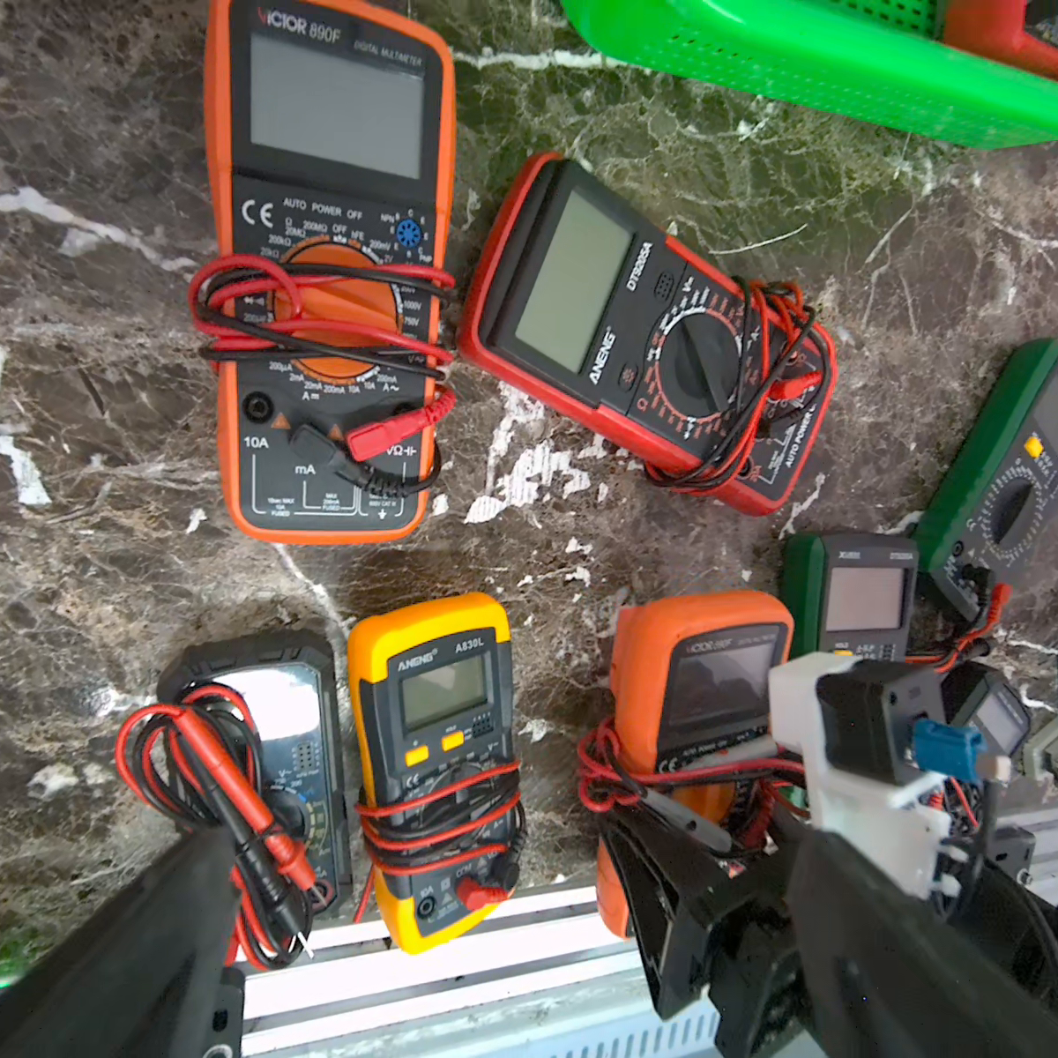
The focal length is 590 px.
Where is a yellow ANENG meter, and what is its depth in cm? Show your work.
Location: (428, 655)
Edges: (425, 603), (451, 938)
Apparent size = √((451 - 425)² + (938 - 603)²) = 336 px
Real size ≈ 14.1 cm
Distance = focal length · real size / apparent size = 590 · 14.1 / 336 = 24.8 cm
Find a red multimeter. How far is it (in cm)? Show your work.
Location: (693, 365)
Edges: (598, 432), (698, 258)
Apparent size = √((698 - 598)² + (432 - 258)²) = 201 px
Real size ≈ 8.5 cm
Distance = focal length · real size / apparent size = 590 · 8.5 / 201 = 25.0 cm
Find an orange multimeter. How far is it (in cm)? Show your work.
Location: (329, 78)
Edges: (200, 271), (443, 271)
Apparent size = 443 - 200 = 243 px
Real size ≈ 7.8 cm
Distance = focal length · real size / apparent size = 590 · 7.8 / 243 = 18.9 cm
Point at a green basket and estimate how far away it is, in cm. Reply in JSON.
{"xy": [845, 56], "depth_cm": 19.8}
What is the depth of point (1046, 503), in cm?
39.6
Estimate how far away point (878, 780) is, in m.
0.201
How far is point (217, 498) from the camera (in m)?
0.240
